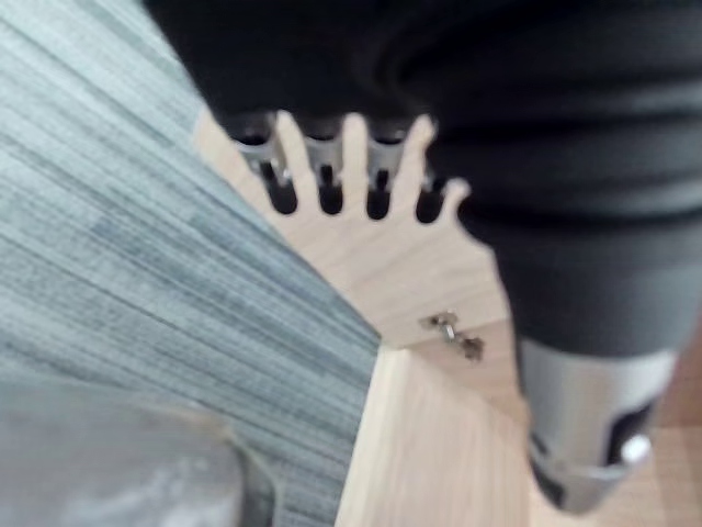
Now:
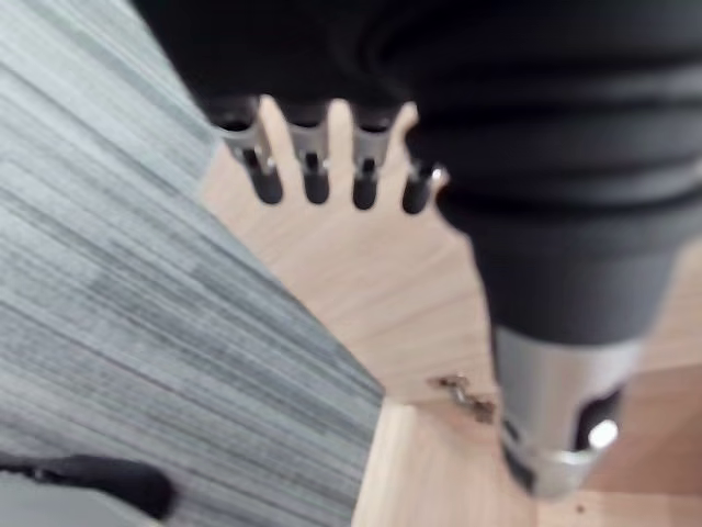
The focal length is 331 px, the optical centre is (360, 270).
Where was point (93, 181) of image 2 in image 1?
[89, 129]
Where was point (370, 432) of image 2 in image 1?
[366, 376]
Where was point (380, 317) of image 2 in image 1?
[374, 258]
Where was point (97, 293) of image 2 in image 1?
[99, 236]
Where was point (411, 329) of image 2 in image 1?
[404, 268]
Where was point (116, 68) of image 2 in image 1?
[105, 20]
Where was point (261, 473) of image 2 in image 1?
[266, 407]
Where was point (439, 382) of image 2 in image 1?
[430, 321]
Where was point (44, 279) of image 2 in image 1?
[47, 220]
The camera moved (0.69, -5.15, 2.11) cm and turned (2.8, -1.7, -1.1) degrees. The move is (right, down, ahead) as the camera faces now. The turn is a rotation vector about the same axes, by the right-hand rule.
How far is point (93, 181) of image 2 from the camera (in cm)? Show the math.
In image 1: (89, 129)
Lens distortion: small
Without the rotation = (89, 129) rotated by (-2.8, 1.7, 1.1) degrees = (112, 146)
Shift in y = 146 - 181 = -35 px
Pixels from centre = 146 - 270 = -124 px
Depth = (focal length * move down - pixels from centre * move ahead) / shift = (331 * (-5.15) - (-124) * 2.11) / (-35) = (-1704.65 - (-261.64)) / (-35) = -1443.01 / (-35) = 41.2 cm
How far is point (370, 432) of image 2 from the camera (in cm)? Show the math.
In image 1: (366, 376)
Lens distortion: small
Without the rotation = (366, 376) rotated by (-2.8, 1.7, 1.1) degrees = (374, 394)
Shift in y = 394 - 432 = -38 px
Pixels from centre = 394 - 270 = 124 px
Depth = (focal length * move down - pixels from centre * move ahead) / shift = (331 * (-5.15) - 124 * 2.11) / (-38) = (-1704.65 - 261.64) / (-38) = -1966.29 / (-38) = 51.7 cm
